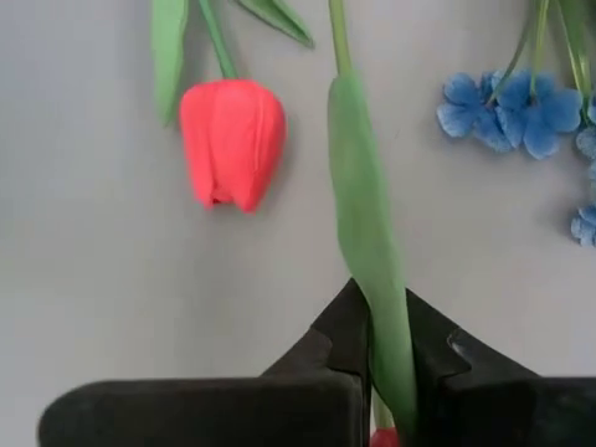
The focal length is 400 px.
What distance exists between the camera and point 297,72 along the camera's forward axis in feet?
0.53

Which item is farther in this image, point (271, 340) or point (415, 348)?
point (271, 340)

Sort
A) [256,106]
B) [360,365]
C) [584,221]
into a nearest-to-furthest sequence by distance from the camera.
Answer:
[360,365]
[256,106]
[584,221]

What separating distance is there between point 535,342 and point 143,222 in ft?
0.54

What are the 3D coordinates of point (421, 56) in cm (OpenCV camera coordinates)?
(5.1, -6.8, 16.1)

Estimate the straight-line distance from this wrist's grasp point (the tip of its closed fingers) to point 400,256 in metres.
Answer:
0.06

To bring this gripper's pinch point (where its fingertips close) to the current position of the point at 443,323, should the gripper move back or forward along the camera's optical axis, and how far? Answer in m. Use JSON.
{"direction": "back", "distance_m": 0.033}

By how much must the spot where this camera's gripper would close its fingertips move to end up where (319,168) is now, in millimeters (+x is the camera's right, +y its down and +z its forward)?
(-12, -42, 52)

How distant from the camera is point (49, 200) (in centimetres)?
16.0

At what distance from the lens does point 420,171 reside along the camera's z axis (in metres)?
0.16

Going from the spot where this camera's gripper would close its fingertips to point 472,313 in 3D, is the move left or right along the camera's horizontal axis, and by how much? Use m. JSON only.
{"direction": "right", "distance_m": 0.051}

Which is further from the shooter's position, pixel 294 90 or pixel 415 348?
pixel 294 90

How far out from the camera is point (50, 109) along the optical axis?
0.526ft

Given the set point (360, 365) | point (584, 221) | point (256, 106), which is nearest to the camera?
point (360, 365)

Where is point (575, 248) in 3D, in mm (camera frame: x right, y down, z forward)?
(117, 11, 158)

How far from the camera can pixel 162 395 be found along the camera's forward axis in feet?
0.12

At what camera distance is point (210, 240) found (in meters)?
0.16

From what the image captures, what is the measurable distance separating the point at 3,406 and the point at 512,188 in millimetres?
214

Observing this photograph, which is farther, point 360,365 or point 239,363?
point 239,363

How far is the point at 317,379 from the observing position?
0.04 metres

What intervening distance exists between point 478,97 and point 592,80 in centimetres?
5.2

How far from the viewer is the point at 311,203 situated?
159 mm

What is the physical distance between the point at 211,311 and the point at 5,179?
0.297ft

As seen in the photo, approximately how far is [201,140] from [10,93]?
3.22 inches

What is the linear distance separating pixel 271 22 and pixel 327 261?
9.5 cm

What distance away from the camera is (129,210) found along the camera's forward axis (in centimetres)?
16.0

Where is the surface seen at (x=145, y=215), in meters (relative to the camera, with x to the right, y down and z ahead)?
(-0.058, -0.003, 0.160)
